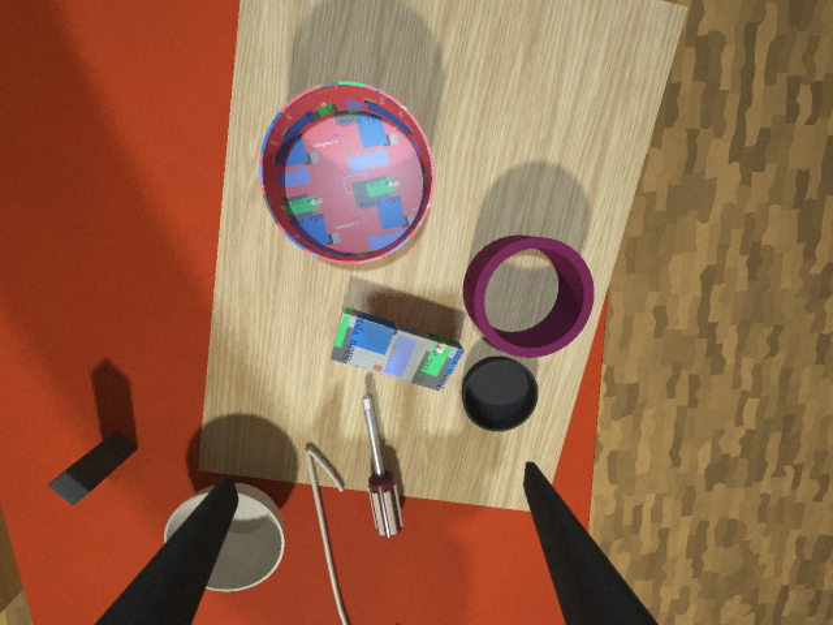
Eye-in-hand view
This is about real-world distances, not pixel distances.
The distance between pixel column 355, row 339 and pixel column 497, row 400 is 0.14 meters.
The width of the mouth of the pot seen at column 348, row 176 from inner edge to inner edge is 0.11 meters.
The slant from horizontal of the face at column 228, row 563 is 57°.
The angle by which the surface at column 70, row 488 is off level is 0°.
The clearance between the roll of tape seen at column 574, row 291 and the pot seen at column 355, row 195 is 0.06 meters.
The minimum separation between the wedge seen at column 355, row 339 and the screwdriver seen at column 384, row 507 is 0.02 meters.
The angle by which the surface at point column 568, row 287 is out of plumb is 0°.
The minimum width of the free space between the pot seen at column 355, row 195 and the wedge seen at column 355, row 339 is 0.04 meters.
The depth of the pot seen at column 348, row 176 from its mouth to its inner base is 0.05 meters.
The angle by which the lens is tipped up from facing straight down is 13°.
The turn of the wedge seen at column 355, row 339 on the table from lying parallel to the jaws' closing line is 21°.
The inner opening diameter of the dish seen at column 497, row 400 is 0.06 meters.
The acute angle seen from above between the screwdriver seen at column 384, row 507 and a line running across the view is 82°.
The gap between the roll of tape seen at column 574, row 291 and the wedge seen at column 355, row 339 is 0.02 meters.
